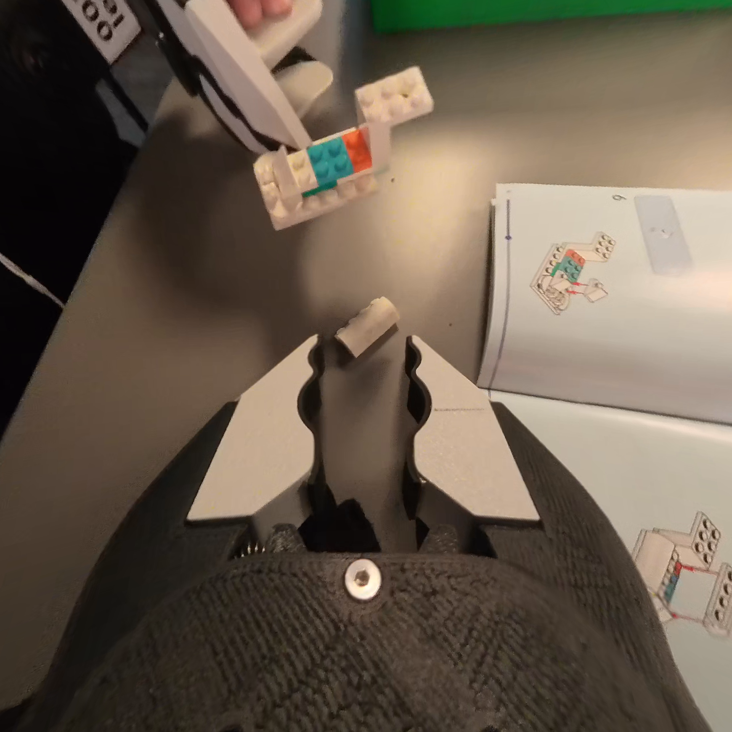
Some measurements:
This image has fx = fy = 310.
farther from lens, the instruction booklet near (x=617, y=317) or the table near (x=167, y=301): the table
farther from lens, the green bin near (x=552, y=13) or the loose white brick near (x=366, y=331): the green bin
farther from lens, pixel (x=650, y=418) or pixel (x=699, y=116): pixel (x=699, y=116)
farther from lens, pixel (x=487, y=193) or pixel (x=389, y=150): pixel (x=487, y=193)
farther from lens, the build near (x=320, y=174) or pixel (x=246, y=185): pixel (x=246, y=185)
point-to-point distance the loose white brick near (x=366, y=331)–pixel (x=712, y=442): 16.0 centimetres
